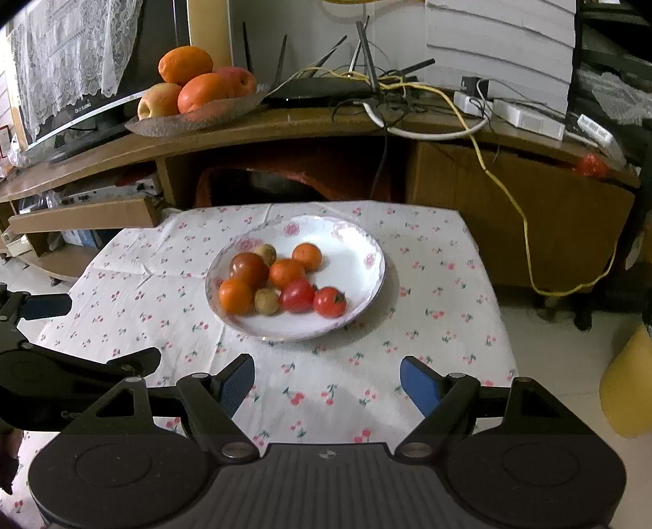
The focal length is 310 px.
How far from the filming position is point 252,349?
26.5 centimetres

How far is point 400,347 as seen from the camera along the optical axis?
10.00 inches

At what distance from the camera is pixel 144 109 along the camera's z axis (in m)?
0.366

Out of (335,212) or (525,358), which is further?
(525,358)

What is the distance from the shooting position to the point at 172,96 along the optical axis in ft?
1.197

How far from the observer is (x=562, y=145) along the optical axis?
373 mm

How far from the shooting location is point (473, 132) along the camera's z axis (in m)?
0.355

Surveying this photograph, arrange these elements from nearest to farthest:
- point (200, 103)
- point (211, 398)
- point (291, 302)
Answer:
point (211, 398)
point (291, 302)
point (200, 103)

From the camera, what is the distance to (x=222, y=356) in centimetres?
26.2

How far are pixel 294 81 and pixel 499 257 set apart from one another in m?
0.505

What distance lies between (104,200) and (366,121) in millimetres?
472

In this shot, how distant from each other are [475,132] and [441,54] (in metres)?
0.354

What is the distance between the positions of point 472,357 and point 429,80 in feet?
2.067

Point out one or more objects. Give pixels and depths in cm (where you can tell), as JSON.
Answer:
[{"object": "glass dish", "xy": [195, 116]}, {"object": "router", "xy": [327, 92], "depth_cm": 45.9}, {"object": "white floral plate", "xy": [360, 252], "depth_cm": 32.5}, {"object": "dark red plum", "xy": [249, 266], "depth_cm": 29.0}]

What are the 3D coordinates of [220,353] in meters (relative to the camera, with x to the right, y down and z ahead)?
(-0.098, 0.082, 0.264)

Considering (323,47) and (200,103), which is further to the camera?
(323,47)

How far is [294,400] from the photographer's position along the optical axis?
22.4 cm

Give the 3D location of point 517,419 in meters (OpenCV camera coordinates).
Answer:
(0.047, 0.037, 0.057)
